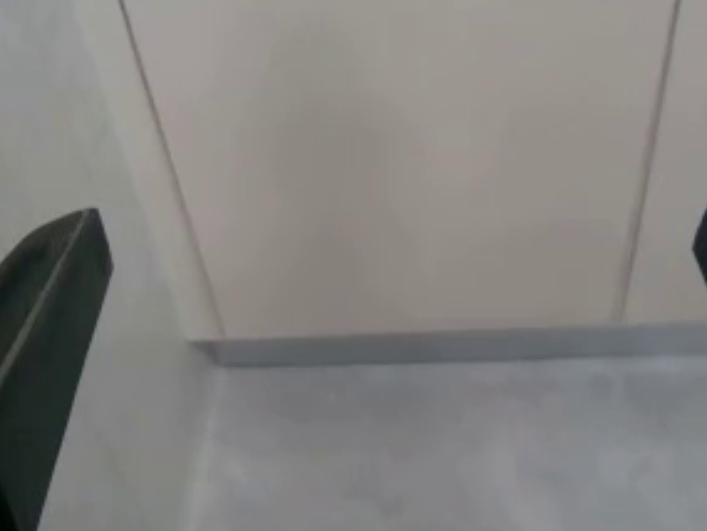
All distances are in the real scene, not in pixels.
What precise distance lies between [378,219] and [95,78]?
0.830 feet

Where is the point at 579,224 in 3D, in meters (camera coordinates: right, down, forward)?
(0.192, -0.035, 0.688)

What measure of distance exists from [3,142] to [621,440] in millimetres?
636

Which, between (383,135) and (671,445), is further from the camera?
(671,445)

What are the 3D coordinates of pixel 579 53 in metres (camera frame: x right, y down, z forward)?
(0.160, -0.152, 0.575)

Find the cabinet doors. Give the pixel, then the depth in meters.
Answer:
[400, 60], 0.582 meters

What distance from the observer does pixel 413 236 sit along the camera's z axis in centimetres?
69.8

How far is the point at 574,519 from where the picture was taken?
0.759m

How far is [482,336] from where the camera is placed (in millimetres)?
851

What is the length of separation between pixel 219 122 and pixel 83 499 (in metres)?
0.295

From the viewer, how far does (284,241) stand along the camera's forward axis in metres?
0.704

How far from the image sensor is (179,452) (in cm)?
75.0

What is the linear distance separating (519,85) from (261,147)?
0.669ft

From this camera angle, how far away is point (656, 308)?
0.757m

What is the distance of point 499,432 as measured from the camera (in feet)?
2.704

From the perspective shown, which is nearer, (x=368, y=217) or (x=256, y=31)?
(x=256, y=31)

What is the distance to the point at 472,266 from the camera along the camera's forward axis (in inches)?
28.50

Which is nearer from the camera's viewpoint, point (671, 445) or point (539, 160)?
point (539, 160)
